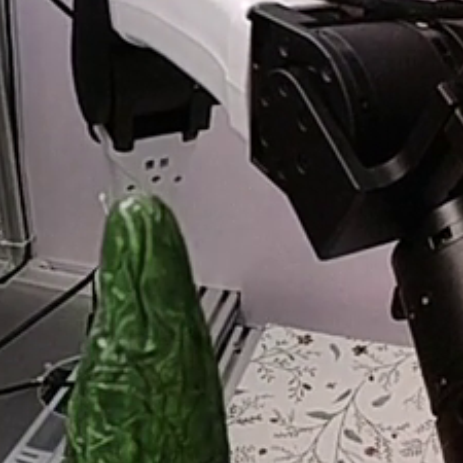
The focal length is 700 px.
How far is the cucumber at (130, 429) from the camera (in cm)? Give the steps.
Physical size ≈ 2.0 cm
Edge pixels: (66, 429), (227, 429)
Size in pixels = 227 - 66 = 161 px
Depth = focal length * physical size / size in pixels = 700 * 2.0 / 161 = 8.7 cm
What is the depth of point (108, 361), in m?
0.08
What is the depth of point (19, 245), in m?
0.92
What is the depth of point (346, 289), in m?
0.79
